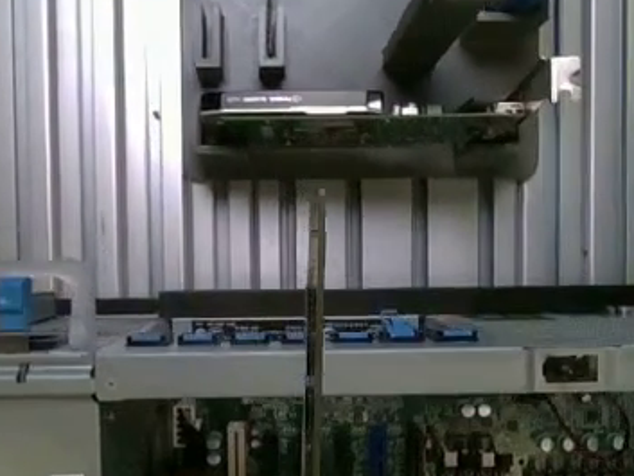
what is distance of the spot at (367, 11) to the camera
Answer in millimetres. 426 millimeters or so.
How much distance lies between the spot at (530, 88) and the spot at (171, 320), point to point? Answer in millimetres. Around 224 millimeters, point to point.
How far from the camera would you say the spot at (530, 88) is? Answer in millimetres. Maybe 340 millimeters.
How far are the spot at (160, 238) and the spot at (133, 88) from each other? Answer in millimetres. Just about 91 millimeters.
